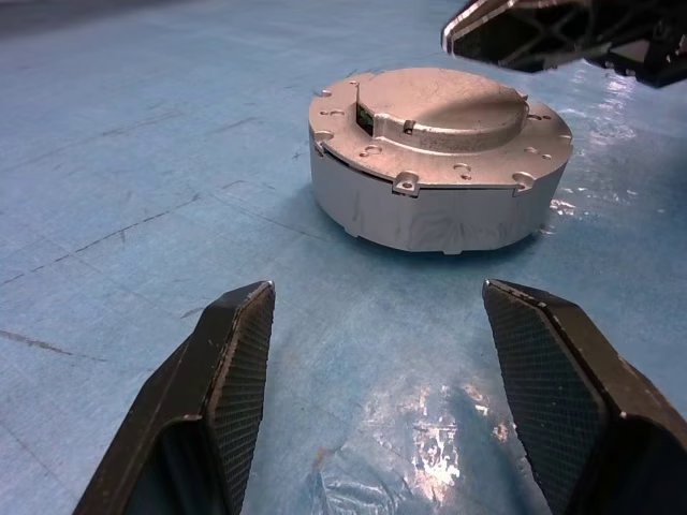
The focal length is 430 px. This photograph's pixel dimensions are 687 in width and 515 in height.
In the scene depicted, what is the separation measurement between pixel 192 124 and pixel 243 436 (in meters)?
0.200

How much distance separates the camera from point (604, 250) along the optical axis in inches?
6.15

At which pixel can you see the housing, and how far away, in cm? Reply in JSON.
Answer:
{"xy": [429, 205], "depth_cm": 12.8}

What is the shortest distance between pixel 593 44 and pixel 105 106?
0.840 ft

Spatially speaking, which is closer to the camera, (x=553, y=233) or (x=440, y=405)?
(x=440, y=405)

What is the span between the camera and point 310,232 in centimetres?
16.3

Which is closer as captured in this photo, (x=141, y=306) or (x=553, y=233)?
(x=141, y=306)

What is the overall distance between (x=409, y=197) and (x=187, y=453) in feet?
0.303

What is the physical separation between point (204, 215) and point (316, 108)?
0.201 feet

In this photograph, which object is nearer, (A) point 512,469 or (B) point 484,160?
(A) point 512,469

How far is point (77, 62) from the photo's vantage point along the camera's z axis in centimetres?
31.5

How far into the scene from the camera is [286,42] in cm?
35.5

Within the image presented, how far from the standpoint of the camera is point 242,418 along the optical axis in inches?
3.12

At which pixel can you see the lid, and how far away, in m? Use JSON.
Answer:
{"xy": [440, 113], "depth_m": 0.140}

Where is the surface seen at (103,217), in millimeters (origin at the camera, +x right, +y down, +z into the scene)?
(-97, -19, 169)

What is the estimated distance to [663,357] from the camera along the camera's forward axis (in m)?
0.121

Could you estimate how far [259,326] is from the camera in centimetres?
9.8

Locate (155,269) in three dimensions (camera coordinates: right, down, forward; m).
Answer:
(-0.066, 0.002, 0.146)

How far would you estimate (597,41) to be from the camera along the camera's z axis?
0.135 metres
